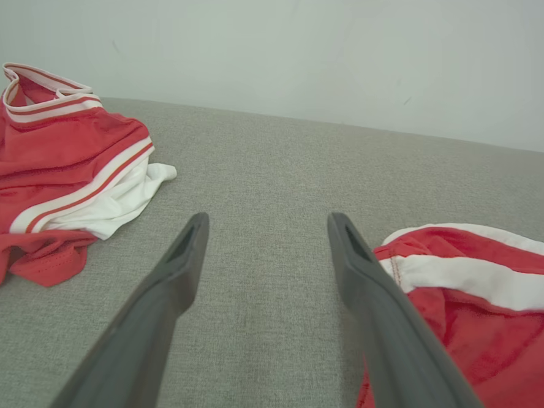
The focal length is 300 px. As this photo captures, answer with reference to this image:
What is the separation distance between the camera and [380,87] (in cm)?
58.8

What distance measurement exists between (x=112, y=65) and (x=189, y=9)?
0.185 meters

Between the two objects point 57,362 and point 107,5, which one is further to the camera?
point 107,5

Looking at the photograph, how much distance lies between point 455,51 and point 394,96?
130 mm

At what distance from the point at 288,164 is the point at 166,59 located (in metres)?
0.370

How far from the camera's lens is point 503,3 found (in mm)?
495

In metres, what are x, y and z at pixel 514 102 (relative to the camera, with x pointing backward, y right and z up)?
(-0.616, 0.510, 0.215)

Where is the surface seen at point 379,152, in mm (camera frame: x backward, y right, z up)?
(-393, 140, 67)

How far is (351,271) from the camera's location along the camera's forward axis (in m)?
0.081

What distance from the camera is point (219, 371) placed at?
0.187 m

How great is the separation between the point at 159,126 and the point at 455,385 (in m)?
0.382

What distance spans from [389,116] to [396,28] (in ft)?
0.561

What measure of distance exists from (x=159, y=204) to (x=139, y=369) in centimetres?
22.0

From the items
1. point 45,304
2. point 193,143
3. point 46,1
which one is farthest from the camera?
point 46,1

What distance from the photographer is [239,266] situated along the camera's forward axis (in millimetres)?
233

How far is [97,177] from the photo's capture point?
24.6cm

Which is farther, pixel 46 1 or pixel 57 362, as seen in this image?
pixel 46 1

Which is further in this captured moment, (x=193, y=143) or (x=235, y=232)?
(x=193, y=143)

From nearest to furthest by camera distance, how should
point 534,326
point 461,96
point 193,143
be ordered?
point 534,326 < point 193,143 < point 461,96

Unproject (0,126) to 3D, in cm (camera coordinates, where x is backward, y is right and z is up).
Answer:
(-24.7, -24.1, 6.8)

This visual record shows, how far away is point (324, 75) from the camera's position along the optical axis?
568mm

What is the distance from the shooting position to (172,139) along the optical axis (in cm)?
34.7

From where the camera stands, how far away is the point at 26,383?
0.165 metres
